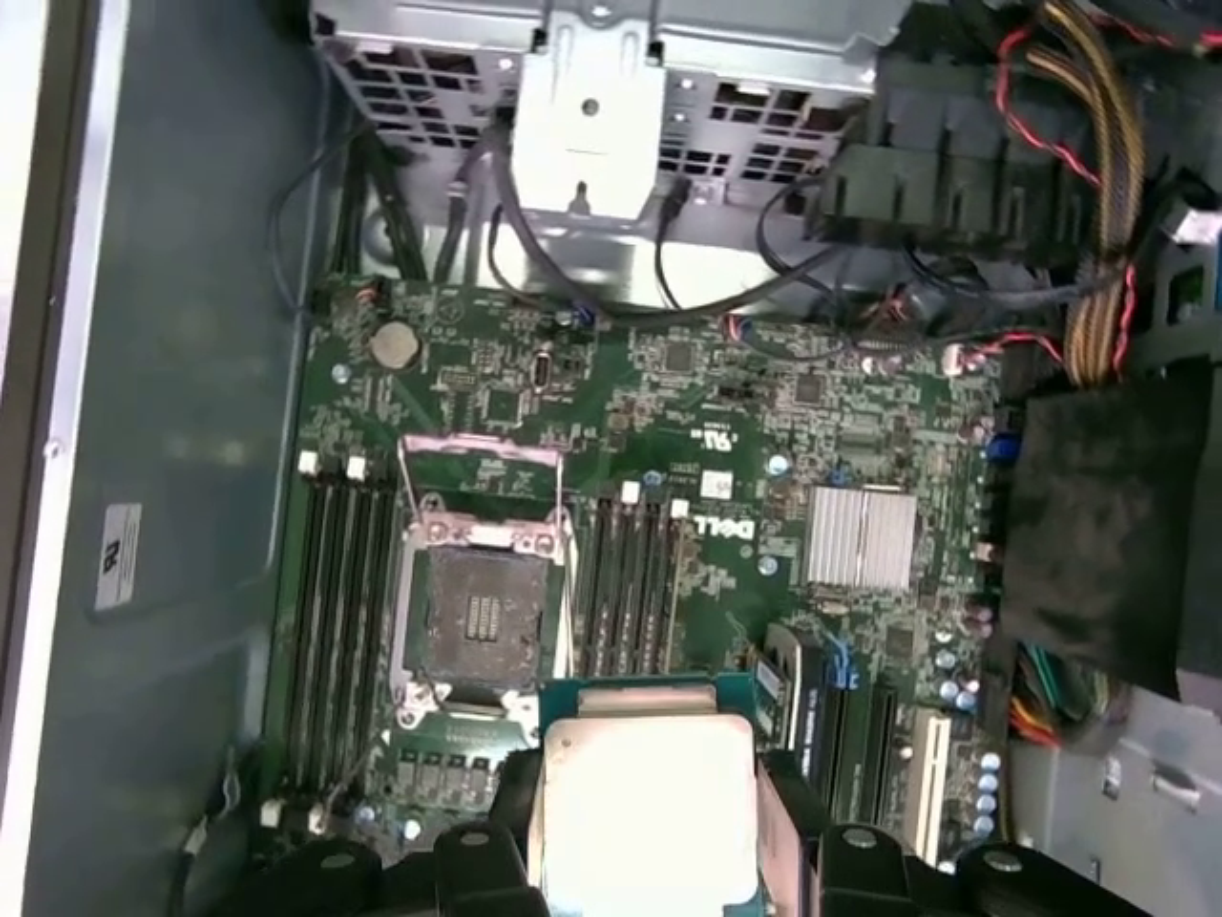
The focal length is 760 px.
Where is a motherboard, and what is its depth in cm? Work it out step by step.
Pixel: (537, 495)
Opposite edges: (284, 559), (989, 629)
Span in the image = sqrt((989 - 284)**2 + (629 - 559)**2) = 708 px
Actual span ~ 30.7 cm
Depth = focal length * actual span / span in the image = 760 * 30.7 / 708 = 33.0 cm
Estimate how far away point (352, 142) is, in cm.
33.9
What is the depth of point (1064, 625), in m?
0.267
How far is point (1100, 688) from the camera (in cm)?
26.4
